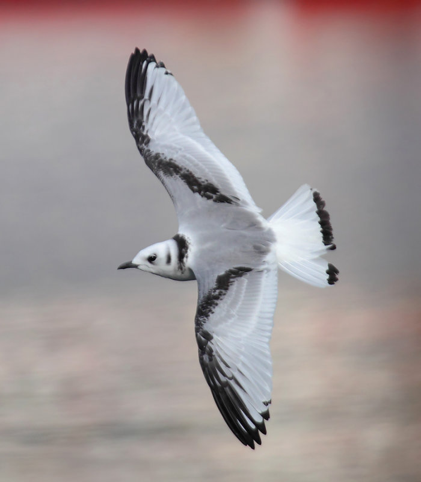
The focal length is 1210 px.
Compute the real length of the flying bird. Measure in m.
Lengthwise, the flying bird comes in at around 0.88 m.

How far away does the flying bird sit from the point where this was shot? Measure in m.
Seen from the camera, the flying bird lies at a depth of 2.64 m.

